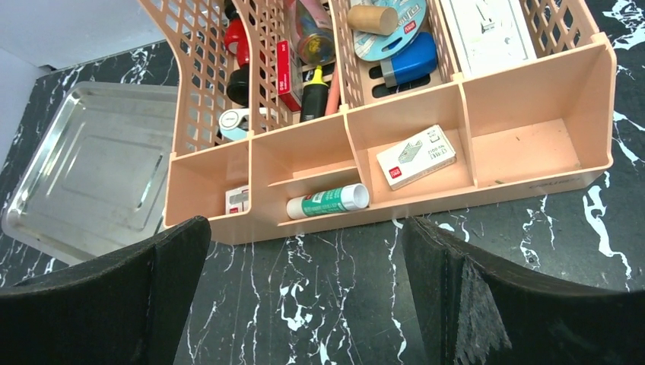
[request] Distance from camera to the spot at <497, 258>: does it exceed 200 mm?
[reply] no
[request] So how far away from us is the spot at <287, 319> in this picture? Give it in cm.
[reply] 29.7 cm
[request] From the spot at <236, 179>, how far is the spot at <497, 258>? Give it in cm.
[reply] 27.6 cm
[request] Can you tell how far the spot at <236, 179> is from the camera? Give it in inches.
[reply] 13.1 in
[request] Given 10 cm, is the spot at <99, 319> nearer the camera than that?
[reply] yes
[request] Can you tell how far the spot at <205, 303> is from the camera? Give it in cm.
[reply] 33.3 cm
